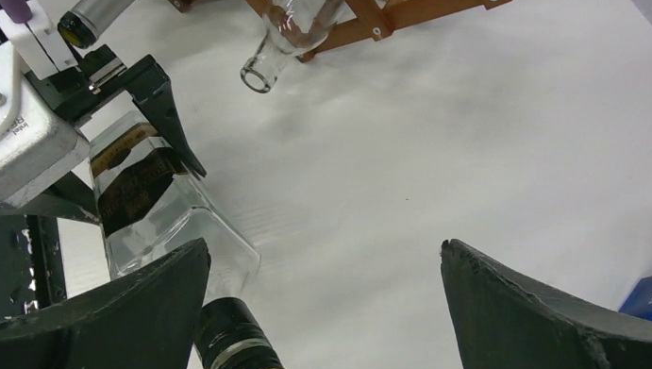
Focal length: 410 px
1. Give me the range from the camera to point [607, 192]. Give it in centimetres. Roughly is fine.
41 centimetres
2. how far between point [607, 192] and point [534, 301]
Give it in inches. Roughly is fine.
16 inches
